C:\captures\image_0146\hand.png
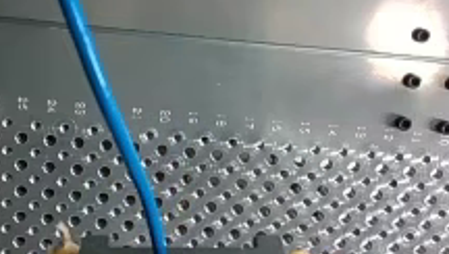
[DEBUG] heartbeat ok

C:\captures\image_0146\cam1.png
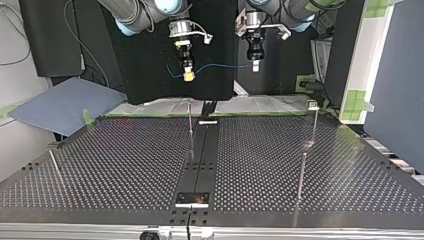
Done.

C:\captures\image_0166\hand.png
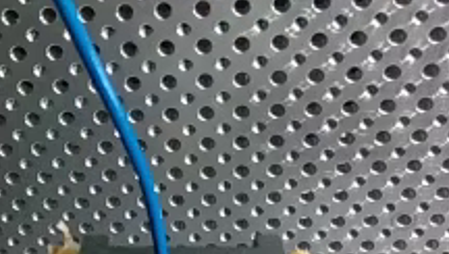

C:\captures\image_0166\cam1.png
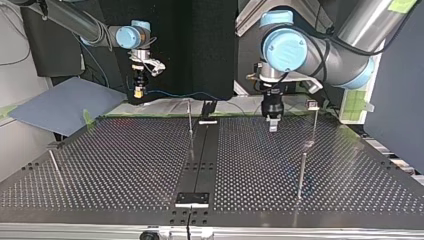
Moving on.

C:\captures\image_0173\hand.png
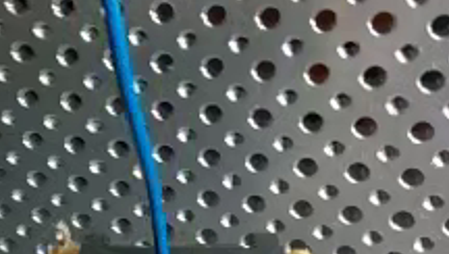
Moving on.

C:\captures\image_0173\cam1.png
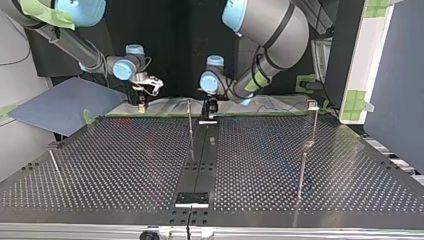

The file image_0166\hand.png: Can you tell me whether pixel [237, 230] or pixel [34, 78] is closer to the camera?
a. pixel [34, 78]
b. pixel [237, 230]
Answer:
a
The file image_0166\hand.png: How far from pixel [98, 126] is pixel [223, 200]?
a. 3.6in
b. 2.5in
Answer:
a
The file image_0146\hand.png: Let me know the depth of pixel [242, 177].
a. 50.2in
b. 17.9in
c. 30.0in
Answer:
b
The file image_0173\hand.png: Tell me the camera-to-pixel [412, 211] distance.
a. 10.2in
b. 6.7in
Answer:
a
